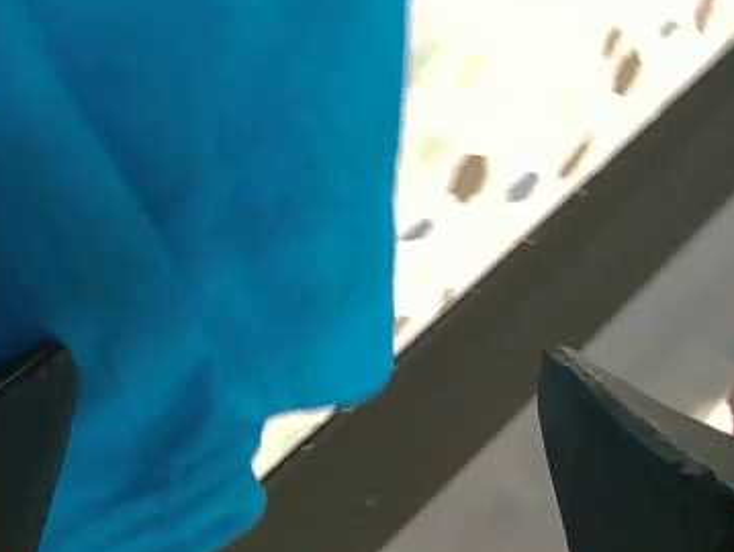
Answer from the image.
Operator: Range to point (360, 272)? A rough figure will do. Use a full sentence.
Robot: The distance from the camera to point (360, 272) is 186 millimeters.
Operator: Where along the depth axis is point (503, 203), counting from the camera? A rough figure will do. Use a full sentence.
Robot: Measured from the camera, point (503, 203) is 244 millimeters away.
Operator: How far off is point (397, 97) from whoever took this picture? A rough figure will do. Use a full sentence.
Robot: Along the camera's viewing axis, point (397, 97) is 164 millimeters out.
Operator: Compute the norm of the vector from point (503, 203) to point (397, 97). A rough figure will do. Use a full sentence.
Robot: Measured in 3D, the distance from point (503, 203) to point (397, 97) is 89 millimeters.
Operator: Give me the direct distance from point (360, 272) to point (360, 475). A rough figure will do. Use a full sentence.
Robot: The actual distance between point (360, 272) and point (360, 475) is close to 117 millimeters.
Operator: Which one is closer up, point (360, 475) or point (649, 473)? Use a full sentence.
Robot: Point (360, 475) and point (649, 473) differ in depth, and the closer of them is point (649, 473).
